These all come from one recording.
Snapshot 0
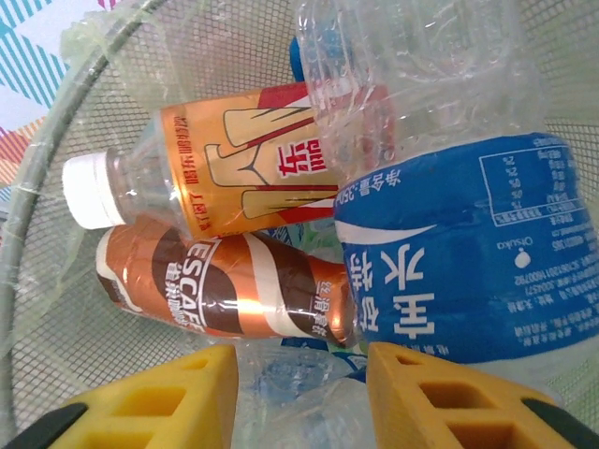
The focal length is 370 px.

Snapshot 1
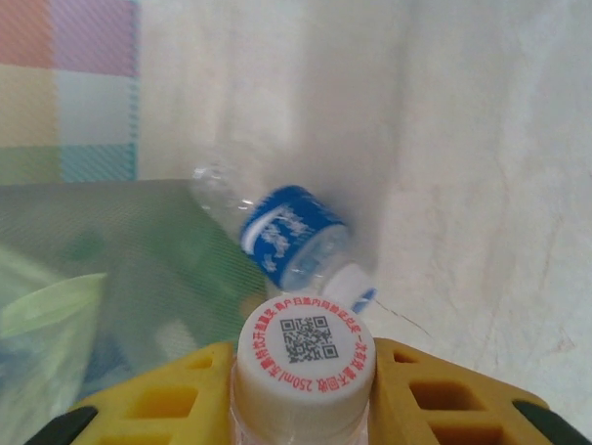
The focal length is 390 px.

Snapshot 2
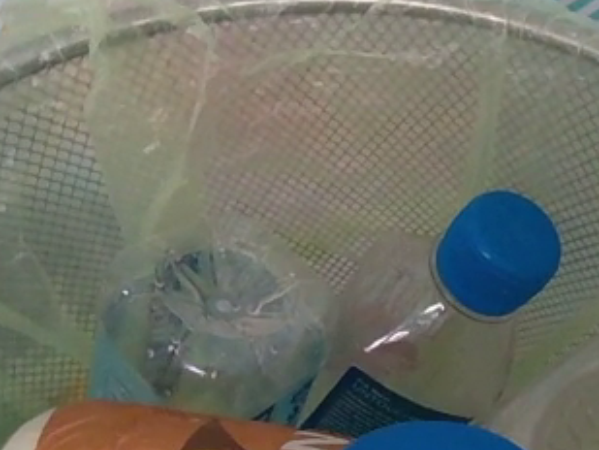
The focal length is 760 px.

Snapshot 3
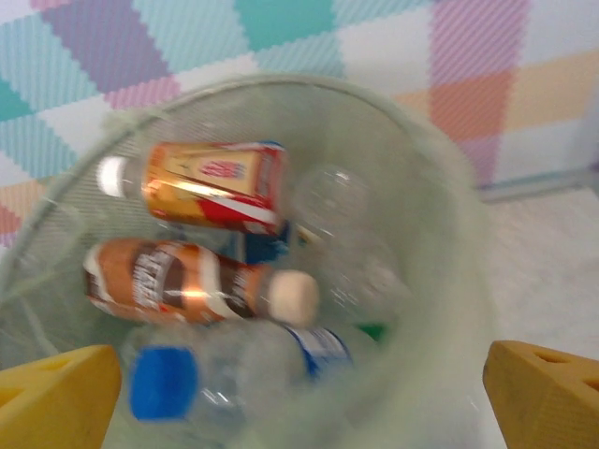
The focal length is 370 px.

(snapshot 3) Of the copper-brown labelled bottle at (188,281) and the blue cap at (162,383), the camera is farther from the copper-brown labelled bottle.
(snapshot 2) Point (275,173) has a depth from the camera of 21.8 centimeters.
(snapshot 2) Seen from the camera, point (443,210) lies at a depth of 21.8 centimeters.
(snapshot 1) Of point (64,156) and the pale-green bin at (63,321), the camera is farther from point (64,156).
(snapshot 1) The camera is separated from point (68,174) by 48.2 centimeters.
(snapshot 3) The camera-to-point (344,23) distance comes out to 34.7 centimeters.
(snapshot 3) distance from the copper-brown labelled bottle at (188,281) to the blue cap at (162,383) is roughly 8.5 centimeters
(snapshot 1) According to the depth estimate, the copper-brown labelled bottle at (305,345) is 7.8 centimeters from the camera.
